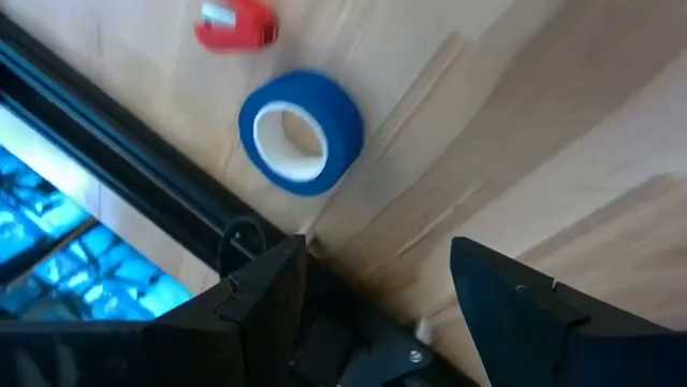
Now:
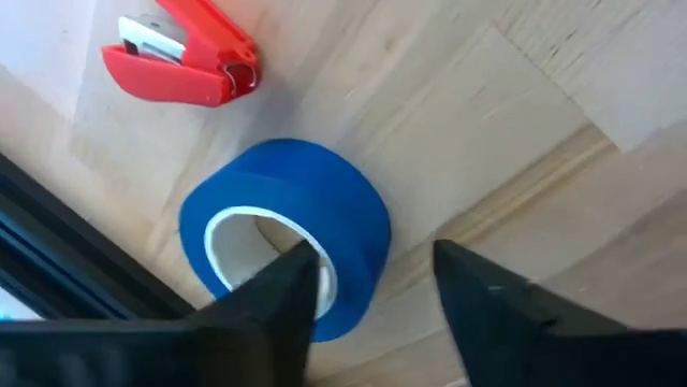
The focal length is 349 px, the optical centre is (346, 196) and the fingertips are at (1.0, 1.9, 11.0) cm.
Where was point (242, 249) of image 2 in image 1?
[274, 139]
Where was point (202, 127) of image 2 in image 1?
[247, 72]
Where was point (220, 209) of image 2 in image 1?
[262, 105]
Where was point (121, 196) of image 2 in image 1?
[202, 126]
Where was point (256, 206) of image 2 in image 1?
[279, 103]
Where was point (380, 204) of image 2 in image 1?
[352, 108]
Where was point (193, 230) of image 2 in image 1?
[246, 124]
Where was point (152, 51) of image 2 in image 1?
[220, 23]
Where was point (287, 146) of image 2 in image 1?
[295, 73]
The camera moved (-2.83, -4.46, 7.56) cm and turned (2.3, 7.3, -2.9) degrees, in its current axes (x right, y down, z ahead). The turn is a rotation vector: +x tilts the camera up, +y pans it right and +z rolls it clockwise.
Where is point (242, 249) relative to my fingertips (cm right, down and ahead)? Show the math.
Same point in image 1: (274, 139)
Lens distortion: small
Corrected for the turn = (274, 139) rotated by (-2.3, -7.3, 2.9) degrees = (229, 147)
Shift in y = 147 - 249 = -102 px
Pixels from centre = 147 - 196 = -49 px
Depth = (focal length * move down - pixels from centre * move ahead) / shift = (349 * (-4.46) - (-49) * 7.56) / (-102) = (-1556.54 - (-370.44)) / (-102) = -1186.1 / (-102) = 11.6 cm
Right of the camera = (x - centre x) * depth / focal length = (242 - 346) * 11.6 / 349 = -3.5 cm
Down from the camera = (y - centre y) * depth / focal length = (249 - 196) * 11.6 / 349 = 1.8 cm
Offset = (right, down, depth) - fingertips = (-3.5, 1.8, 11.6) - (1.0, 1.9, 11.0) = (-4.5, -0.1, 0.6) cm
Between the fingers? maybe
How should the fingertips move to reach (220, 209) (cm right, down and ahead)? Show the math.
Same point in image 1: (262, 105)
Lens distortion: small
Corrected for the turn = (262, 105) rotated by (-2.3, -7.3, 2.9) degrees = (219, 111)
Shift in y = 111 - 209 = -98 px
Pixels from centre = 111 - 196 = -85 px
Depth = (focal length * move down - pixels from centre * move ahead) / shift = (349 * (-4.46) - (-85) * 7.56) / (-98) = (-1556.54 - (-642.6)) / (-98) = -913.94 / (-98) = 9.3 cm
Right of the camera = (x - centre x) * depth / focal length = (220 - 346) * 9.3 / 349 = -3.4 cm
Down from the camera = (y - centre y) * depth / focal length = (209 - 196) * 9.3 / 349 = 0.3 cm
Offset = (right, down, depth) - fingertips = (-3.4, 0.3, 9.3) - (1.0, 1.9, 11.0) = (-4.4, -1.6, -1.7) cm
Between the fingers? no
